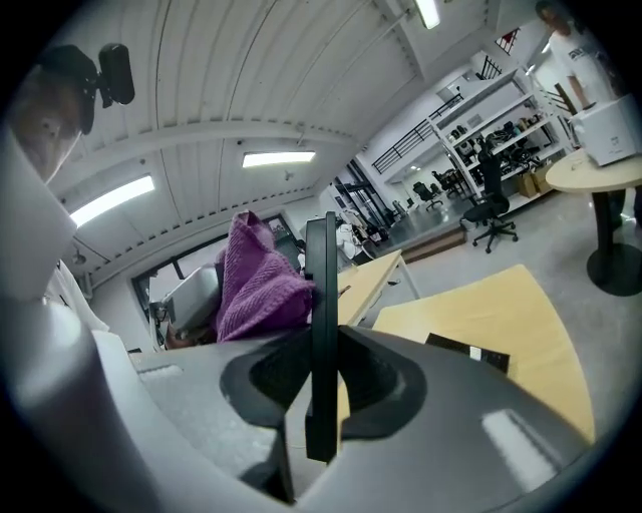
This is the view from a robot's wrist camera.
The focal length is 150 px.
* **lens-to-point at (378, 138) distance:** 5.71 meters.
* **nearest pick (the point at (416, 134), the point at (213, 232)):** The point at (213, 232).
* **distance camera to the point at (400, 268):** 1.19 meters.
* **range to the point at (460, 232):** 1.85 meters.
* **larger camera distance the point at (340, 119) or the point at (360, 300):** The point at (340, 119).
